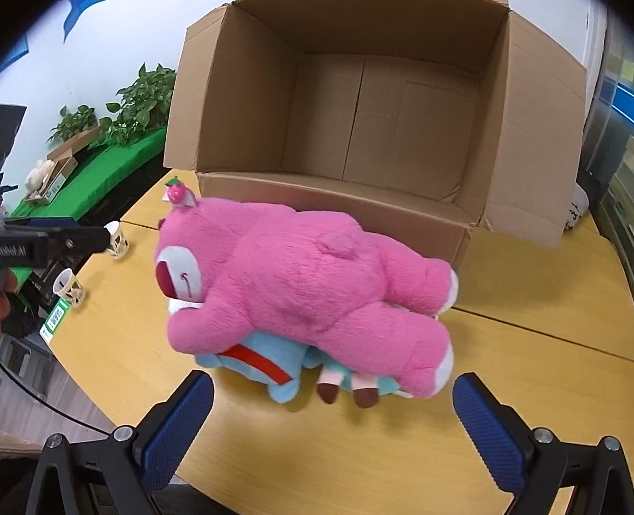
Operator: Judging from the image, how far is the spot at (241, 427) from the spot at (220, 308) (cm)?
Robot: Approximately 17.8cm.
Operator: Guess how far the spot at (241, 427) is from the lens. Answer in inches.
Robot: Roughly 12.8in from the viewpoint.
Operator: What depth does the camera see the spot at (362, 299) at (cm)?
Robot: Somewhere near 24.9cm.
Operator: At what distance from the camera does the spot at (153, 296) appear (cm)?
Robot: Its depth is about 48.9cm.
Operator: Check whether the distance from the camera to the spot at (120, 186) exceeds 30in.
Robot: Yep.
